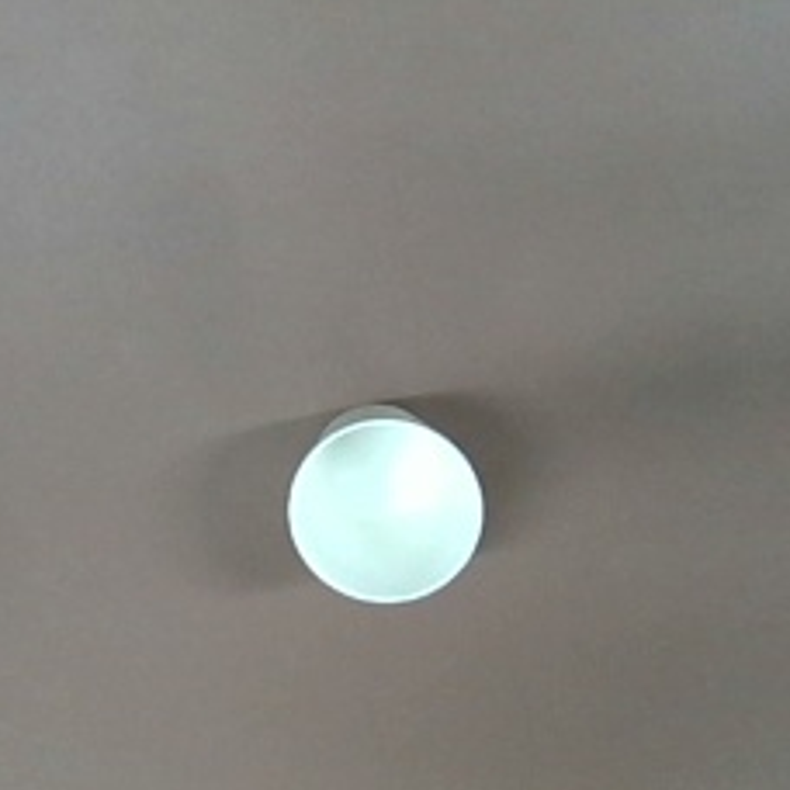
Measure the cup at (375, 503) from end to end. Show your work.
Real span ≈ 7.7 cm
Endpoints: (305, 457), (464, 562)
Span in the image = √((464 − 305)² + (562 − 457)²) = 191 px
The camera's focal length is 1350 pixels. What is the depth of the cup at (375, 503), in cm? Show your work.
Distance from the camera = focal length × real span ÷ span in the image = 1350 × 7.7 ÷ 191 = 54.4 cm
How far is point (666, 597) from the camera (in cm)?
62.7
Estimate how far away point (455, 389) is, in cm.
61.5
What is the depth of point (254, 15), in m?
0.589
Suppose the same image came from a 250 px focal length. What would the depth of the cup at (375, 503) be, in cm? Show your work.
Distance from the camera = focal length × real span ÷ span in the image = 250 × 7.7 ÷ 191 = 10.1 cm
